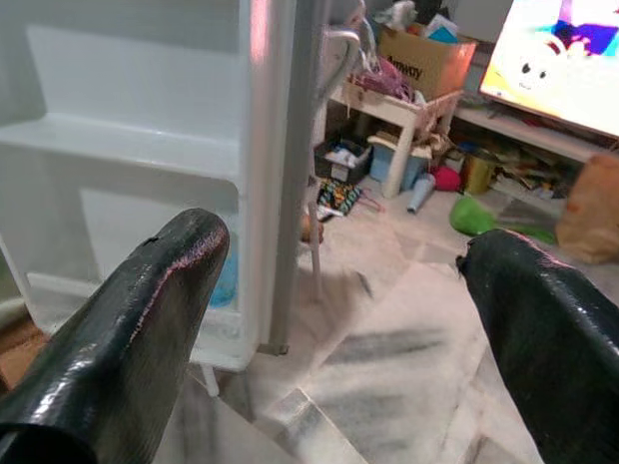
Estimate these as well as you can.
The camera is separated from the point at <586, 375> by 6.2 cm.
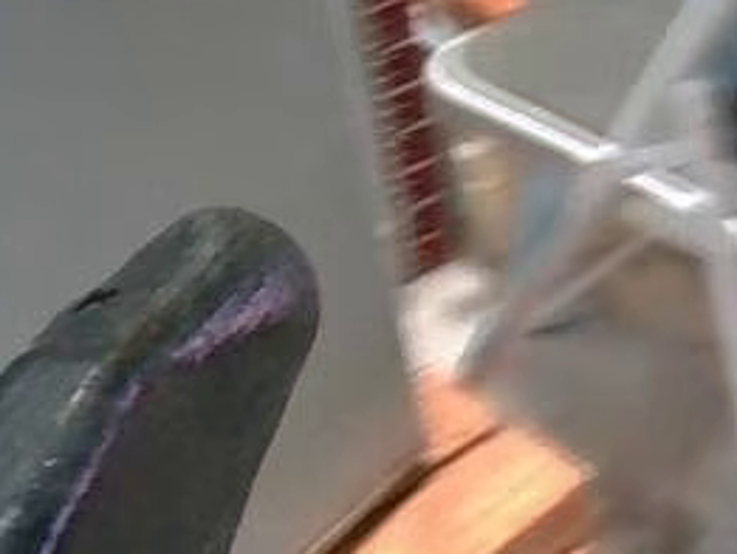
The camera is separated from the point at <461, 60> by 93.7 cm.
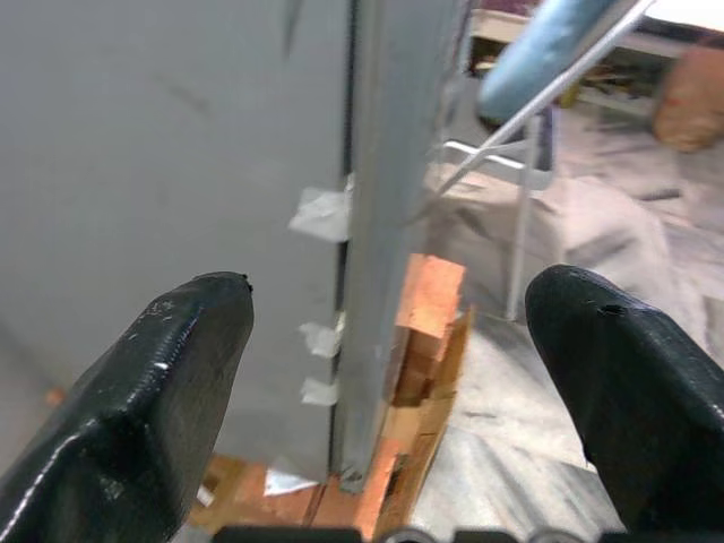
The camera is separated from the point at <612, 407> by 7.3 cm.
